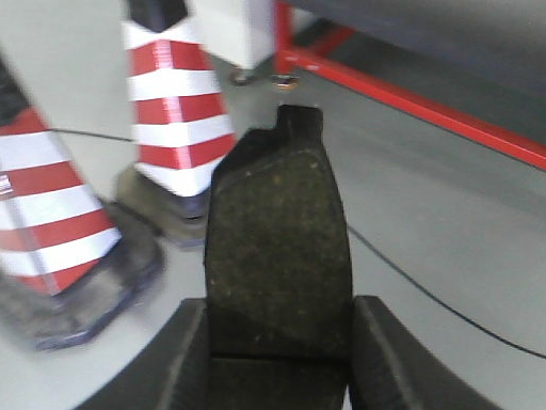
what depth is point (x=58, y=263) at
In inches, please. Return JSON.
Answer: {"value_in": 44.5}
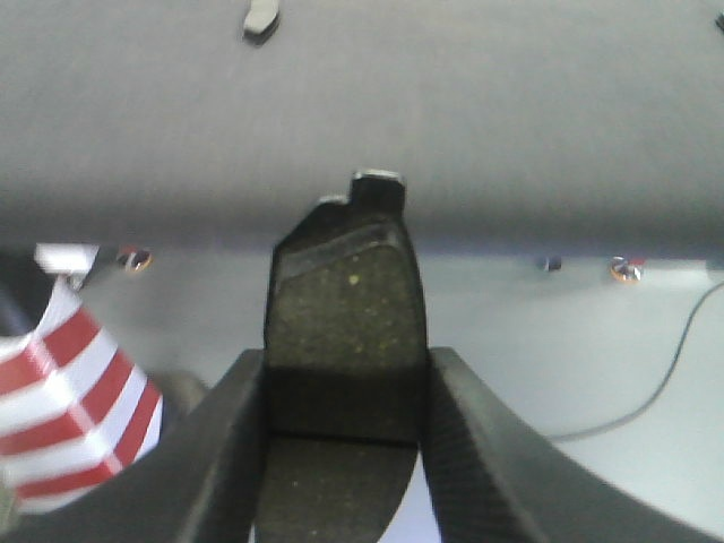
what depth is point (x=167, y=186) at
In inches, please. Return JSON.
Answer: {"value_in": 18.7}
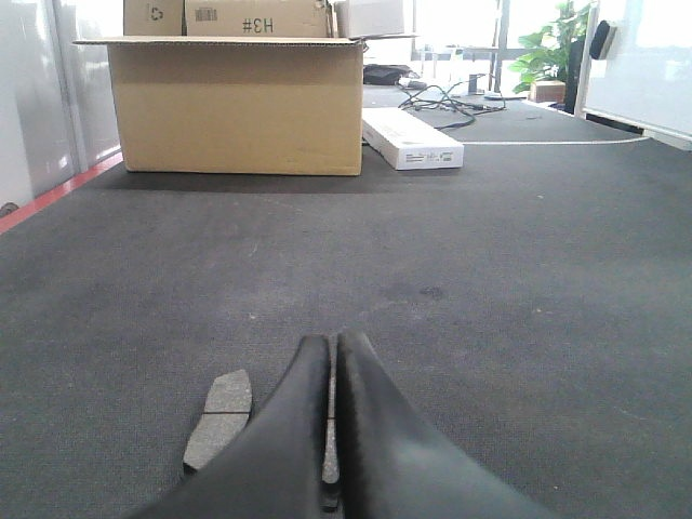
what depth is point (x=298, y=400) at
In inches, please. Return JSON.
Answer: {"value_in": 3.5}
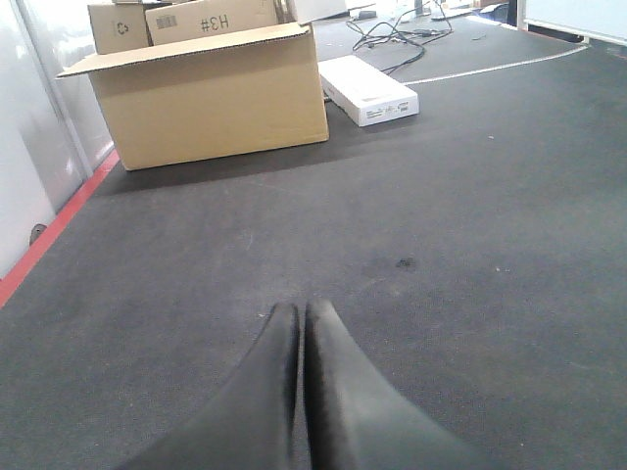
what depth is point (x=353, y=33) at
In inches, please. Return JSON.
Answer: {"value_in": 87.4}
